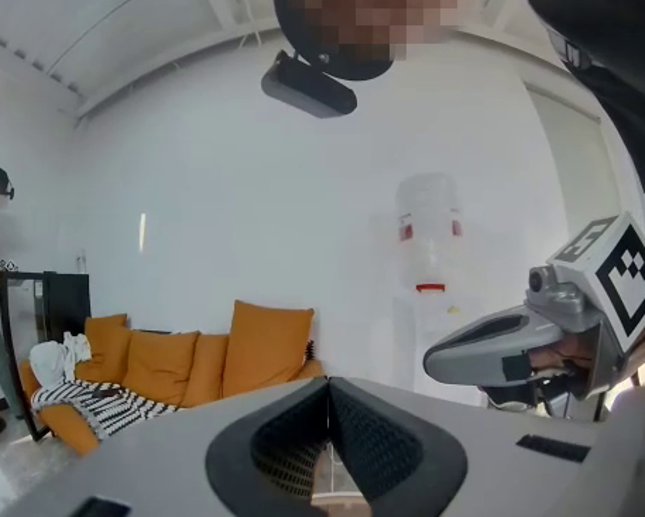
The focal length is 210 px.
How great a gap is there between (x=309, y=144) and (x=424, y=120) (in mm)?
712

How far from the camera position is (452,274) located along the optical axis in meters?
0.79

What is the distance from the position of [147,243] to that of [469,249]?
199.5 cm

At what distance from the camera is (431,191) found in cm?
82.1

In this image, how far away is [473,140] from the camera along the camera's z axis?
1085mm

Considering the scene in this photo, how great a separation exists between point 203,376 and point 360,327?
82.3 cm

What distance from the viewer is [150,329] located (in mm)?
1169

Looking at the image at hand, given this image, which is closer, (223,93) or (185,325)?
(185,325)

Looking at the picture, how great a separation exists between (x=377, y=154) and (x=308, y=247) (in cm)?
65.2

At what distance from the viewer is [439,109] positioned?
1120mm

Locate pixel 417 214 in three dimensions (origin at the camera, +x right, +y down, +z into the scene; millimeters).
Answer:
(391, -190, 839)

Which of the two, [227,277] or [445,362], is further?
[227,277]

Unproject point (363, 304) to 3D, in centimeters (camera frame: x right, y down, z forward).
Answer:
(21.1, 23.6, 106.6)

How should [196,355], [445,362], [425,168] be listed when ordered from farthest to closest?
[425,168], [196,355], [445,362]

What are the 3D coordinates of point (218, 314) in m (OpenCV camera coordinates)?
(-0.604, 0.313, 1.131)

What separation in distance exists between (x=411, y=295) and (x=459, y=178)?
783 millimetres

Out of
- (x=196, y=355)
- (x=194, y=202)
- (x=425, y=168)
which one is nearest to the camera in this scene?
(x=196, y=355)

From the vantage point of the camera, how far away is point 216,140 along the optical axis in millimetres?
1236

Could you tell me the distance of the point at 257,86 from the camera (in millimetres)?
1249

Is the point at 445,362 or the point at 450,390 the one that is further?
the point at 450,390

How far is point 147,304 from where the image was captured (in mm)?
1188

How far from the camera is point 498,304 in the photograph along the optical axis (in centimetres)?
99.1

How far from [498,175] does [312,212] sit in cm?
116.7
